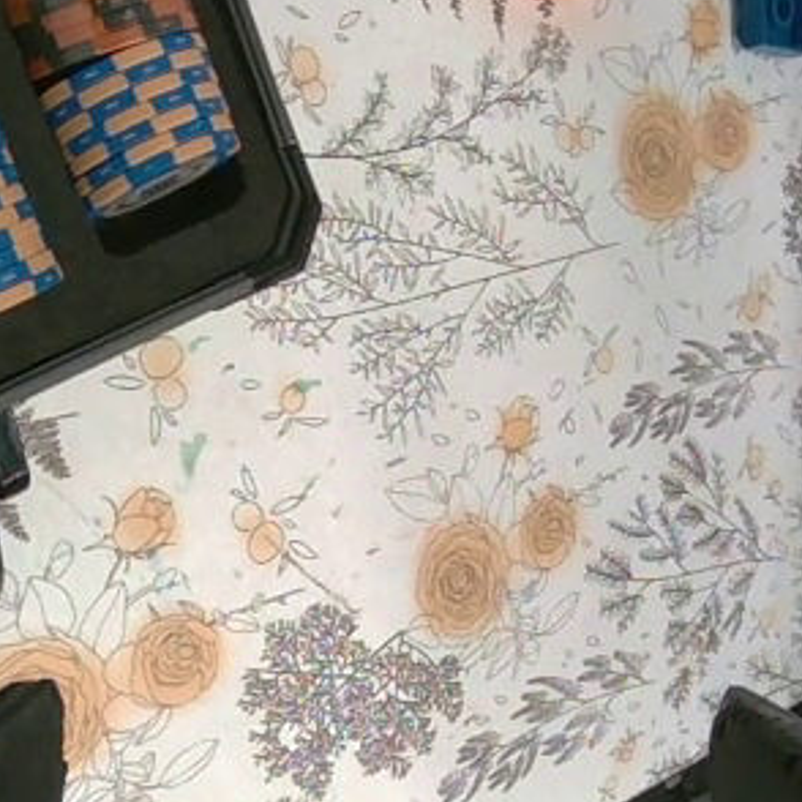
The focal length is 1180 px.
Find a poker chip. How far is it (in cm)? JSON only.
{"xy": [143, 124], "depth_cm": 23.3}
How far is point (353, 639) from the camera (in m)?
0.36
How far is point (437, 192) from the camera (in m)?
0.36
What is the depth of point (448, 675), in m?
0.39
